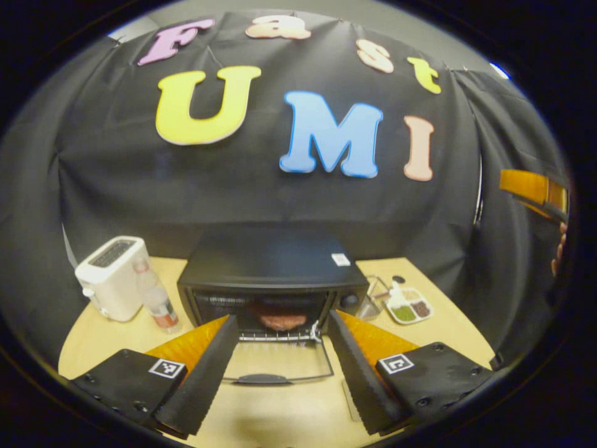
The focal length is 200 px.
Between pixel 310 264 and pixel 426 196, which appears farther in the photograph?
pixel 426 196

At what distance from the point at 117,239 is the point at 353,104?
36.21 inches

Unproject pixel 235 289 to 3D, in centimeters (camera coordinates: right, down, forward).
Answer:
(-10.4, 12.5, 30.4)

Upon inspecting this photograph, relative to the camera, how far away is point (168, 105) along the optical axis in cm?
41.8

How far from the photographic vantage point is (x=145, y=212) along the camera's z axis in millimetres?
555

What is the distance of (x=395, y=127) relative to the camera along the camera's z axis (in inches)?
23.43

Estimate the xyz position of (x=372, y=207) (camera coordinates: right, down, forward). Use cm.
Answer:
(27.4, -7.0, 70.0)

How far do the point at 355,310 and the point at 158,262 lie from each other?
0.696m

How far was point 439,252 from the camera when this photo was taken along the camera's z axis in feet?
2.907

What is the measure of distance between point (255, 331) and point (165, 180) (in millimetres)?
574

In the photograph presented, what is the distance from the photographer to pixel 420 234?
79.9 centimetres

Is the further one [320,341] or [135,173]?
[135,173]

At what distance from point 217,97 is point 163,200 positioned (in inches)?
16.68

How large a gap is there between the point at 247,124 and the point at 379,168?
1.544 ft

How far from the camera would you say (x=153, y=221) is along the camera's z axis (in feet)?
1.891

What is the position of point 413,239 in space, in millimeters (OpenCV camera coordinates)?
(535, 75, 805)

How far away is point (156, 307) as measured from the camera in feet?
0.944

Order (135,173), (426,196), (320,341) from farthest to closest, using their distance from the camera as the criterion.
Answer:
(426,196) > (135,173) > (320,341)

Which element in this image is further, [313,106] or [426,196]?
[426,196]

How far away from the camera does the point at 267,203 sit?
0.628 m

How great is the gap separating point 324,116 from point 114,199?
2.693ft

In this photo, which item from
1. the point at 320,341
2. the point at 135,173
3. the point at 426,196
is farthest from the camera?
the point at 426,196

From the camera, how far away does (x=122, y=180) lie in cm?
48.2
